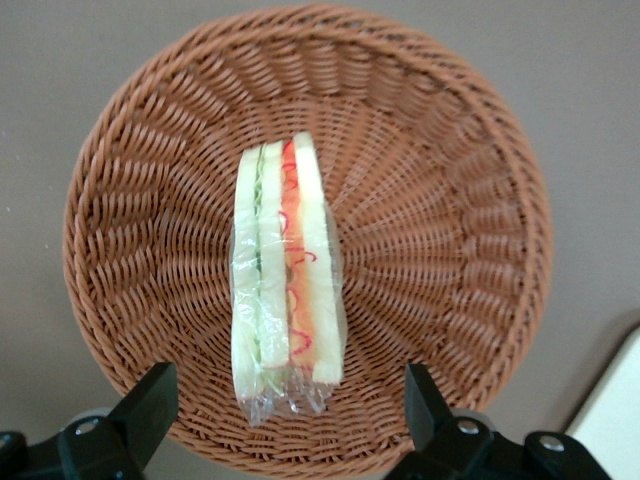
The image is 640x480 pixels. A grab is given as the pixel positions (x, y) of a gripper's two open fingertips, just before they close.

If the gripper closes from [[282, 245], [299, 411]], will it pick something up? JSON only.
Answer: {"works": false, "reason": "slips"}

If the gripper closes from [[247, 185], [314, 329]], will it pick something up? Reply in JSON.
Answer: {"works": false, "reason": "finger_hits_object"}

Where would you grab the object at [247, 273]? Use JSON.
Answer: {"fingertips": [[217, 302], [353, 264]]}

